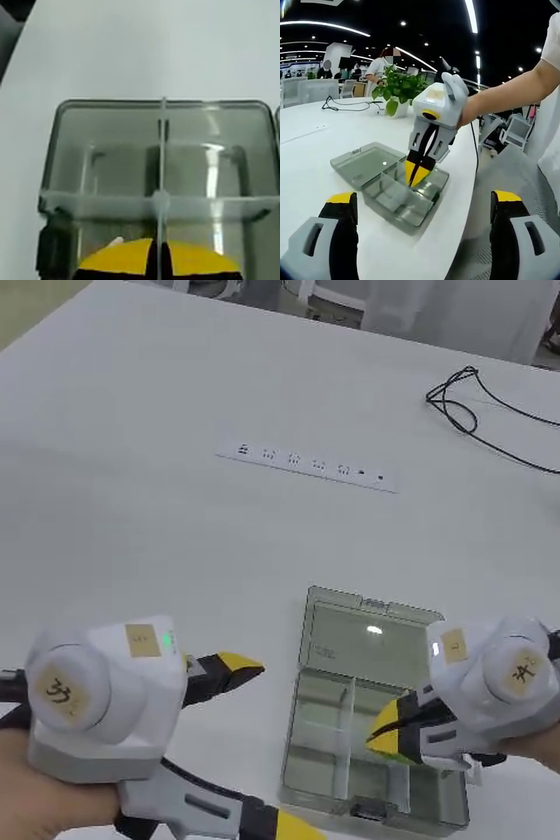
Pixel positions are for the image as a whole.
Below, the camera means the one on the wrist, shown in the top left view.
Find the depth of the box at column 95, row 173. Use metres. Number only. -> 0.186
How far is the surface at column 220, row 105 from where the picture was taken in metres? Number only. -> 0.151
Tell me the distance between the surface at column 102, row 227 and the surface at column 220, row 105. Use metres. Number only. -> 0.097
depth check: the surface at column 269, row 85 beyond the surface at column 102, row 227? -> Yes.
